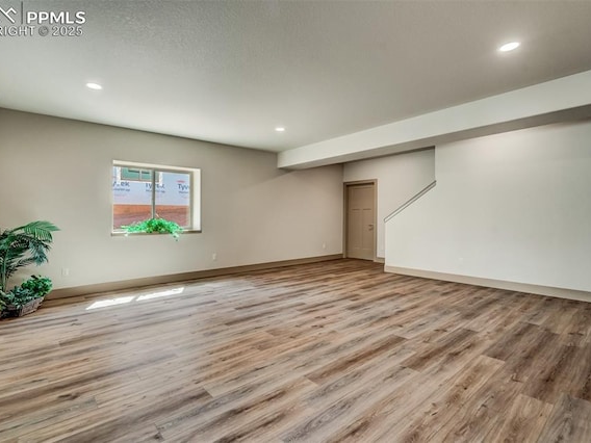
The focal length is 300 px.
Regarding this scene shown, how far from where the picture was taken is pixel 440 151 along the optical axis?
6011mm

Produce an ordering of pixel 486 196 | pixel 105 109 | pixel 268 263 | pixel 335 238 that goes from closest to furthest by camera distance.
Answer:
1. pixel 105 109
2. pixel 486 196
3. pixel 268 263
4. pixel 335 238

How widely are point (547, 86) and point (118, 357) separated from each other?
5.40 metres

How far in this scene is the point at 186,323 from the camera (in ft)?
11.3

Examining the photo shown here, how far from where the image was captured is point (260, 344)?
2.89m

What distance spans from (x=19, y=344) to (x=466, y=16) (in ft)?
16.3

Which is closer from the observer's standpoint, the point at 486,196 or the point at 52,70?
the point at 52,70

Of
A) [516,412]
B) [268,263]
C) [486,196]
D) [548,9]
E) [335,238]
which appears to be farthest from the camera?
[335,238]

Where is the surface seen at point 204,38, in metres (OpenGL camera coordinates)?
(-0.79, 1.58, -2.55)

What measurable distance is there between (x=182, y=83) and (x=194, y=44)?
87cm

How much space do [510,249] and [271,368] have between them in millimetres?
4755

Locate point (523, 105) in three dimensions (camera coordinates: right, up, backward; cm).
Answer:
(279, 142, -369)

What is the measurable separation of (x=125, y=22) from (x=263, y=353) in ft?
9.88

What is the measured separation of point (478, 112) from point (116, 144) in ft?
18.4

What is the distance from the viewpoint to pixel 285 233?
7476 mm

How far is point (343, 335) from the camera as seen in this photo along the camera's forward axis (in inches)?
123

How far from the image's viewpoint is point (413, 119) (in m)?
4.73

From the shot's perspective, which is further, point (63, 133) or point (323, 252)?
point (323, 252)

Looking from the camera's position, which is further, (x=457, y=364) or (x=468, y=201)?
(x=468, y=201)

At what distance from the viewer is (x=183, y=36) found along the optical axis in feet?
8.25

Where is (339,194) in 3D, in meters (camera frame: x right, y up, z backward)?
(1.30, 0.78, -8.79)

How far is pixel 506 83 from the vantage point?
3559mm

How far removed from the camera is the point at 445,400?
2047 mm
